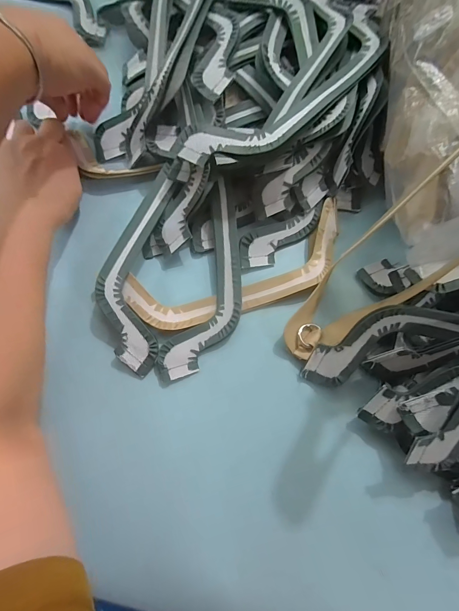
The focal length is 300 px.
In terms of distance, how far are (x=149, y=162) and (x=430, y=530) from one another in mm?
468

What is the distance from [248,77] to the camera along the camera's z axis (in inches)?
13.67

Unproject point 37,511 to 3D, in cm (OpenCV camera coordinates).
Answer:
(-12.4, 13.3, 17.1)

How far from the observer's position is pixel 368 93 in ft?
1.07

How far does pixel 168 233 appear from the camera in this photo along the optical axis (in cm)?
32.0

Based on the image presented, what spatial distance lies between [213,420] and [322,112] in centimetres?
30.8

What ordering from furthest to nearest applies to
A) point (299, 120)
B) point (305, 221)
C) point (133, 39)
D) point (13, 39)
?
point (133, 39), point (305, 221), point (299, 120), point (13, 39)

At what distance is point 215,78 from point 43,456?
0.38 meters

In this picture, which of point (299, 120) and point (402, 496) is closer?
point (402, 496)

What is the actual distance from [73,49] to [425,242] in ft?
1.09

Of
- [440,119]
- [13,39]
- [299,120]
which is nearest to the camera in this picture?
[13,39]

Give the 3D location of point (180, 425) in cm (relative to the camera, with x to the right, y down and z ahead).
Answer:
(-4.6, 11.5, 26.6)

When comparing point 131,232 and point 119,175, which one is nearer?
point 131,232

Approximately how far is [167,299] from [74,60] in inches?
8.50

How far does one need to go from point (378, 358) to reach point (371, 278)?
93mm

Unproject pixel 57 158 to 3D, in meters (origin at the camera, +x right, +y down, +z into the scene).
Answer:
(-0.175, -0.145, 0.318)

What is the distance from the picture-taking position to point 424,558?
23.5 centimetres

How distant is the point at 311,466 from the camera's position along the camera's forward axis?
259 millimetres

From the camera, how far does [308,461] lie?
261 mm

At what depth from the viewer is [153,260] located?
32.8 centimetres

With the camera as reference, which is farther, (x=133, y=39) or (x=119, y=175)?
(x=133, y=39)

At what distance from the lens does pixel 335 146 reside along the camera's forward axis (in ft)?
1.11

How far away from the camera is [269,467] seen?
260mm
